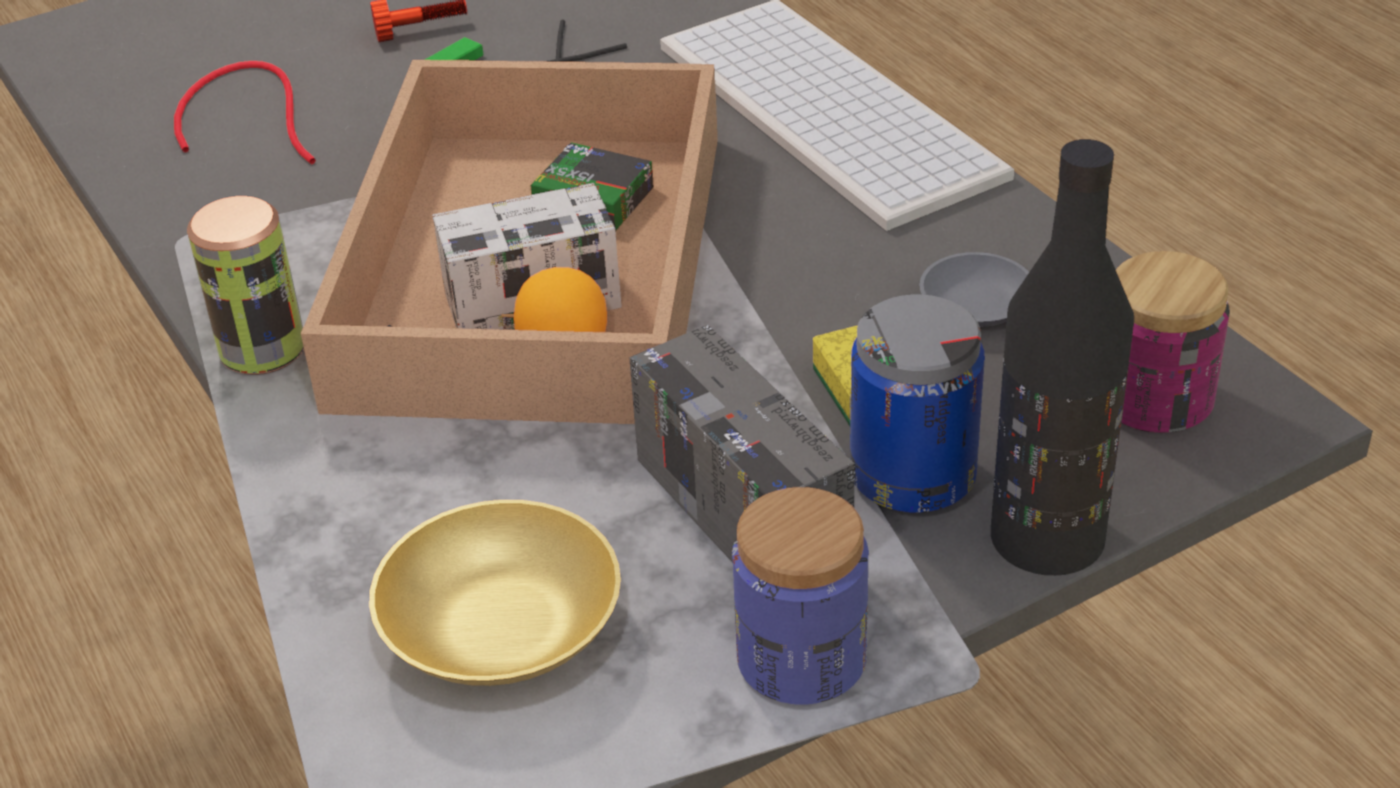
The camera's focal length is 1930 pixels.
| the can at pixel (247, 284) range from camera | 1.39m |
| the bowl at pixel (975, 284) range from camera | 1.50m |
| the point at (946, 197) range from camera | 1.58m |
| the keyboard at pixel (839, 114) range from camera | 1.67m |
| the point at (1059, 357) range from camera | 1.14m |
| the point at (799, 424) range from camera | 1.24m |
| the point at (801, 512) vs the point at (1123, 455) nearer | the point at (801, 512) |
